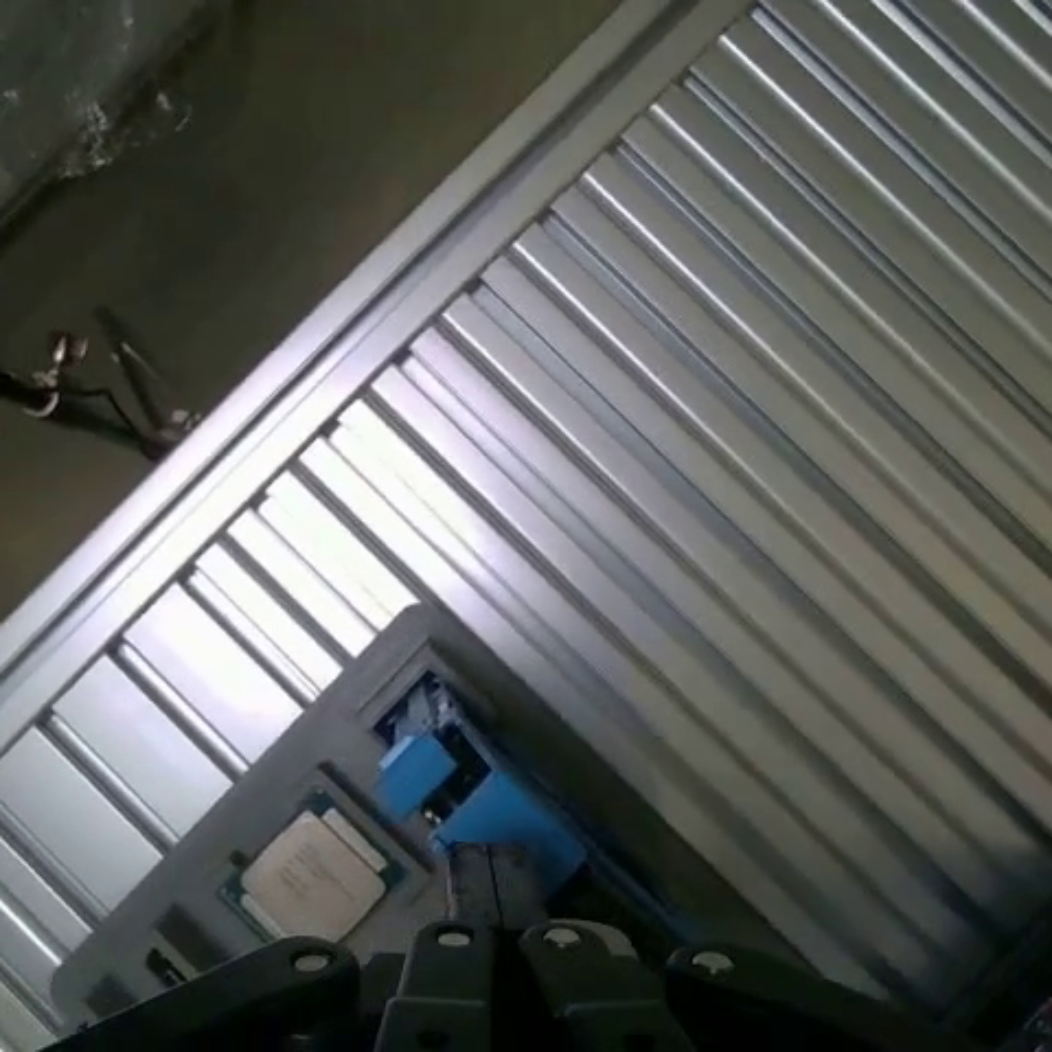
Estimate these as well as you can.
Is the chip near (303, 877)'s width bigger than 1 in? Yes
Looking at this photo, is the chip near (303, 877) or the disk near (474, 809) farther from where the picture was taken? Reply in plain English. Between the chip near (303, 877) and the disk near (474, 809), the one lying at greater depth is the chip.
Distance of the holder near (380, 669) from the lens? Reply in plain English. The range from the camera to the holder near (380, 669) is 12.9 in.
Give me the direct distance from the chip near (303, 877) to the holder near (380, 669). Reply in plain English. The straight-line distance between the chip near (303, 877) and the holder near (380, 669) is 3.1 in.
